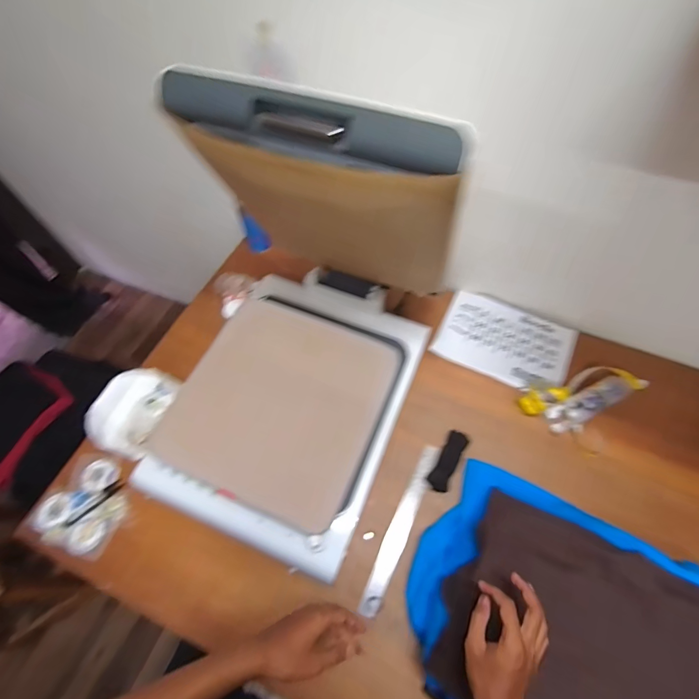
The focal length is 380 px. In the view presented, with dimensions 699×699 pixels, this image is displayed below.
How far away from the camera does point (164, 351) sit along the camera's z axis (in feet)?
3.065

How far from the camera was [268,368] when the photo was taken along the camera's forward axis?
29.90 inches

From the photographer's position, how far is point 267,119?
1.555 ft

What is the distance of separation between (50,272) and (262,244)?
1.667m

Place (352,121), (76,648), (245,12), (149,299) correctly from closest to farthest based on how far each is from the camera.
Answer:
(352,121) → (245,12) → (76,648) → (149,299)

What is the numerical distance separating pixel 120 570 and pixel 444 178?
88.0 centimetres

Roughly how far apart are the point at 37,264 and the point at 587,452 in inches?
98.94

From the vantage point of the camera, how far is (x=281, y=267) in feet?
3.693

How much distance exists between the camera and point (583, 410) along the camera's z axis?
0.790m

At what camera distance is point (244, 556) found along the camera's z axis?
0.709 meters

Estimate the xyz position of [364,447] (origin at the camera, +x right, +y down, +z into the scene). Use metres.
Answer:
(0.028, 0.185, 0.710)

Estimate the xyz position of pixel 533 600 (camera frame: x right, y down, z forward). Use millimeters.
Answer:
(248, 338, 506)

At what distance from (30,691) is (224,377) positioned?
4.592ft

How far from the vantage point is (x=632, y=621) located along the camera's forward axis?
618 mm

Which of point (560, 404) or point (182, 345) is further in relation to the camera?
point (182, 345)

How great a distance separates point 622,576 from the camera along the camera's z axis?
60.6 centimetres

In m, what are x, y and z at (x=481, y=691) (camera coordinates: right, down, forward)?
(0.161, 0.417, 0.458)

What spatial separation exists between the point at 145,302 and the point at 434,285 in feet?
5.336

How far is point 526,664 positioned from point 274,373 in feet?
1.904

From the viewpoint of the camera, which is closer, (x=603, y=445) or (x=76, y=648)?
(x=603, y=445)

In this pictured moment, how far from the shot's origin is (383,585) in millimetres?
683

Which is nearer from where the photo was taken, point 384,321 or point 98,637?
point 384,321

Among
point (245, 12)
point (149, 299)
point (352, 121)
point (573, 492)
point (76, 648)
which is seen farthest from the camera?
point (149, 299)
